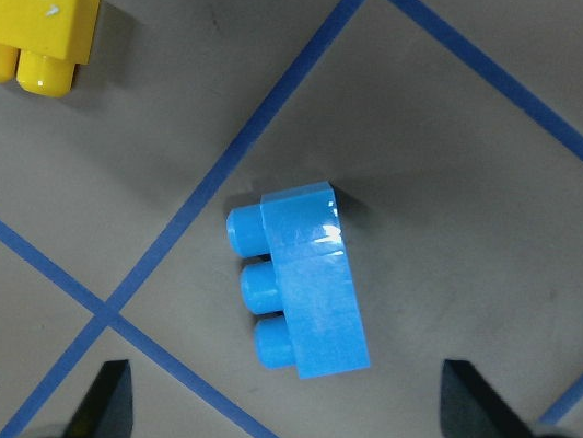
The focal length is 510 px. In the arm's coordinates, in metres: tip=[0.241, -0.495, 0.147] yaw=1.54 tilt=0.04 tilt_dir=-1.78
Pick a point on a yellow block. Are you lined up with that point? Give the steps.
Yellow block: pixel (8, 10)
Spot straight below the gripper: (283, 284)
Error right in the image ≈ -0.130 m
Error up in the image ≈ 0.135 m
Image right, in the arm's axes = (cos(yaw), sin(yaw)) = (cos(1.54), sin(1.54)) = (0.031, 1.000)
Image up, in the arm's axes = (-sin(yaw), cos(yaw)) = (-1.000, 0.031)
Move = error right · image right + error up · image up = -0.130 · (0.031, 1.000) + 0.135 · (-1.000, 0.031) = (-0.139, -0.126) m
Target = tip + move = (0.241, -0.495) + (-0.139, -0.126) = (0.102, -0.621) m
Length of the move = √((-0.139)² + (-0.126)²) = 0.188 m
Lined up (within 0.02 m)? 0.188 ≥ 0.02, so no
